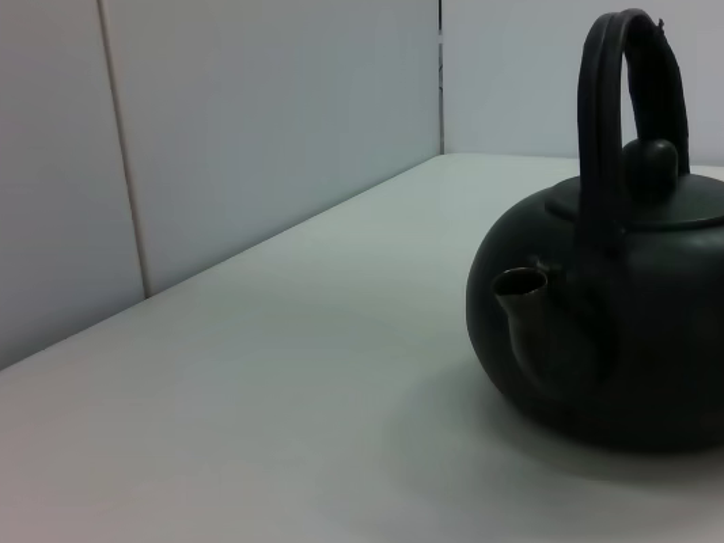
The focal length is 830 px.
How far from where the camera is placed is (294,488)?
305 mm

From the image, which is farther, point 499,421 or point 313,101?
point 313,101

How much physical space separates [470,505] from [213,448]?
0.108m

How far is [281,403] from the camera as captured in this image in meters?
0.365

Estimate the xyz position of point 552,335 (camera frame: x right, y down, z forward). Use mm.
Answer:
(61, 21, 268)

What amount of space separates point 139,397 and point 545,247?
197mm

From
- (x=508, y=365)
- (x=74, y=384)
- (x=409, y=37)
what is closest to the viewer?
(x=508, y=365)

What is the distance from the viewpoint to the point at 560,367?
11.00 inches

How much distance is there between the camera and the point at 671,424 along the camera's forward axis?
0.951 feet

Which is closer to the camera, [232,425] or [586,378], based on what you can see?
[586,378]

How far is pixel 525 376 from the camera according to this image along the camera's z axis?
0.973 feet

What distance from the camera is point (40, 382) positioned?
0.400 m

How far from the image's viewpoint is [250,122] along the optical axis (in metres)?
0.561

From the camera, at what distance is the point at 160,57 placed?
48.2 centimetres

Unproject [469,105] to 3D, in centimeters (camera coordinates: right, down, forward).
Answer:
(10.2, -15.9, 79.8)

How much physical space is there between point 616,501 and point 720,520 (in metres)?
0.033

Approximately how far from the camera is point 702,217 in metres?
0.296

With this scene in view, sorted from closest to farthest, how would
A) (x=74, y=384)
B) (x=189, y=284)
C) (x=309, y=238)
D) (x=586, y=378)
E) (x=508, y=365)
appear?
(x=586, y=378)
(x=508, y=365)
(x=74, y=384)
(x=189, y=284)
(x=309, y=238)

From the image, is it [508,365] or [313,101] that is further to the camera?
[313,101]

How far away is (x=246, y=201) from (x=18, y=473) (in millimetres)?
281

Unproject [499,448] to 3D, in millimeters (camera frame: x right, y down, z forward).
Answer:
(53, 69, 322)

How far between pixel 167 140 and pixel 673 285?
319 mm

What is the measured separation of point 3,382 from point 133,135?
0.515 ft
